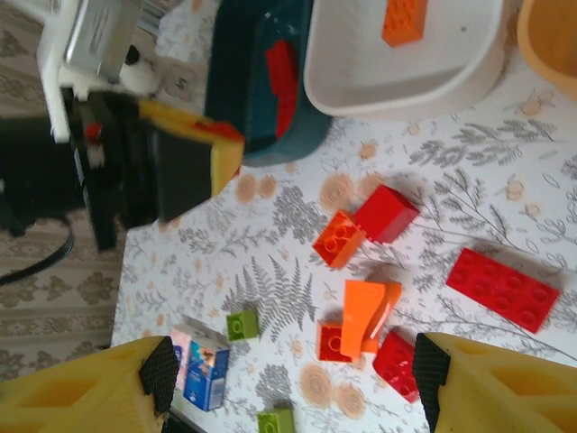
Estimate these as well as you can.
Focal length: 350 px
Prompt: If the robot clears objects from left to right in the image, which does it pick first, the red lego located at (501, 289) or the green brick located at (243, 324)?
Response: The green brick.

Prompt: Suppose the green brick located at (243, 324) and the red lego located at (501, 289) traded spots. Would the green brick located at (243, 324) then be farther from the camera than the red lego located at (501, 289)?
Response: No.

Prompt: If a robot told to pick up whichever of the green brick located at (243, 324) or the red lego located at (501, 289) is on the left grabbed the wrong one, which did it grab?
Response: The red lego.

